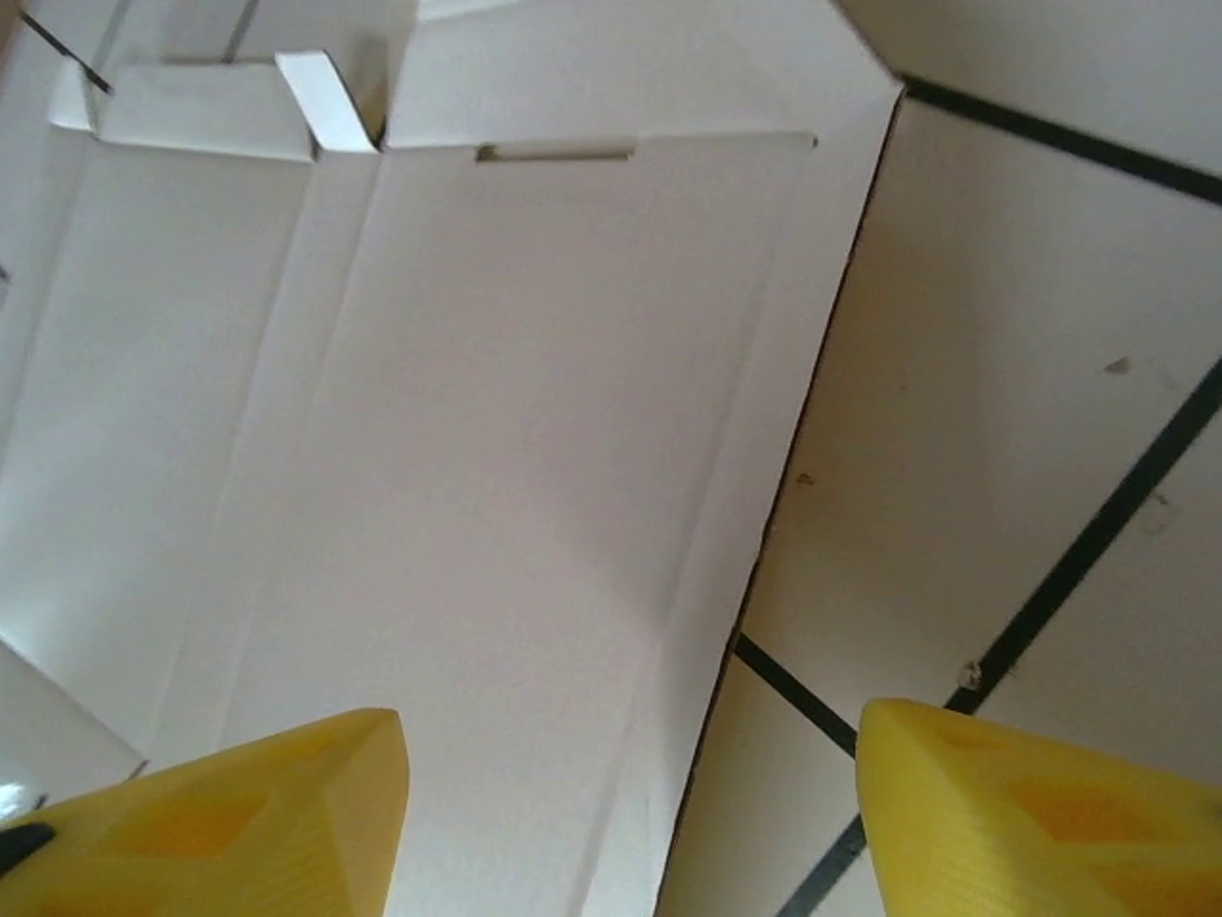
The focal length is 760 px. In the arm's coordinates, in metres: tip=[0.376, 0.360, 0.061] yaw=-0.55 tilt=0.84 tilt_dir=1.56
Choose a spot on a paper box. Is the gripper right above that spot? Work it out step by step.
Paper box: pixel (409, 425)
Where the gripper would land: (764, 710)
Offset right in the image ≈ -0.088 m
Offset up in the image ≈ 0.067 m
Image right, in the arm's axes = (cos(yaw), sin(yaw)) = (cos(-0.55), sin(-0.55)) = (0.853, -0.523)
Image up, in the arm's axes = (-sin(yaw), cos(yaw)) = (0.523, 0.853)
Move = offset right × image right + offset up × image up = -0.088 × (0.853, -0.523) + 0.067 × (0.523, 0.853) = (-0.040, 0.103) m
Target = tip + move = (0.376, 0.360) + (-0.040, 0.103) = (0.336, 0.463) m
Length of the move = √((-0.040)² + 0.103²) = 0.110 m
Lined up (within 0.02 m)? 0.110 ≥ 0.02, so no
